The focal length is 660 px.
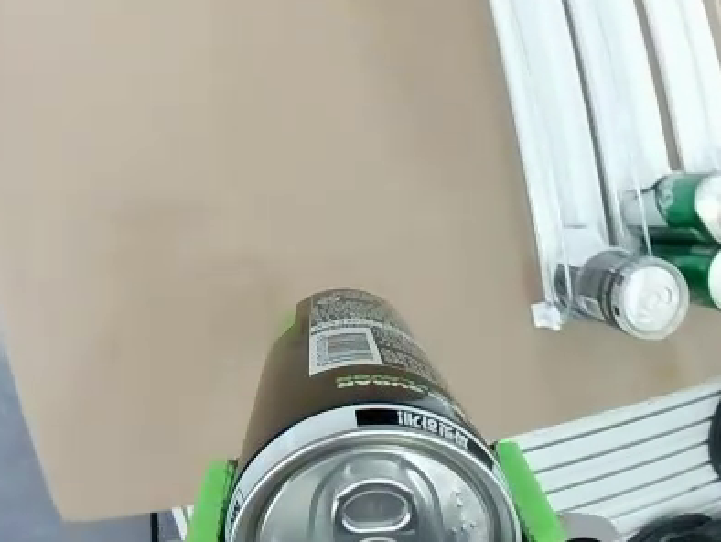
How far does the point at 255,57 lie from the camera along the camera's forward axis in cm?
53.6

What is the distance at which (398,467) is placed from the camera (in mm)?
111

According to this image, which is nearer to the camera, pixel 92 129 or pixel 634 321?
pixel 634 321

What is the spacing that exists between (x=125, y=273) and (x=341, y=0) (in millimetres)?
296

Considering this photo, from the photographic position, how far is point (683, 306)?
0.419m

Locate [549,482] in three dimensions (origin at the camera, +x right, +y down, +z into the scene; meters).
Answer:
(0.221, 0.247, 0.728)

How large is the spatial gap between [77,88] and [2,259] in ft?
0.542

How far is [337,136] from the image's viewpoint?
0.544 m

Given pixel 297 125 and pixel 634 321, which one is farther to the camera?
pixel 297 125

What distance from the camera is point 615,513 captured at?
0.739m

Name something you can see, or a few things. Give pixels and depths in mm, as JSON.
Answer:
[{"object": "can", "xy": [366, 508], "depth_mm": 110}]

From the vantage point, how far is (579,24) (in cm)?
53.9

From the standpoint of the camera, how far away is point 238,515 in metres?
0.107

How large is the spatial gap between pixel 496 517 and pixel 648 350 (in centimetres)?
52.2

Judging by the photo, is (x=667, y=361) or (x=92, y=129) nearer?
(x=92, y=129)

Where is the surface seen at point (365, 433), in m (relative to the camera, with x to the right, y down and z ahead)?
(0.001, 0.028, 0.111)

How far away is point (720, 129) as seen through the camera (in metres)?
0.553

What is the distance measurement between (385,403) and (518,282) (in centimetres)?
46.3
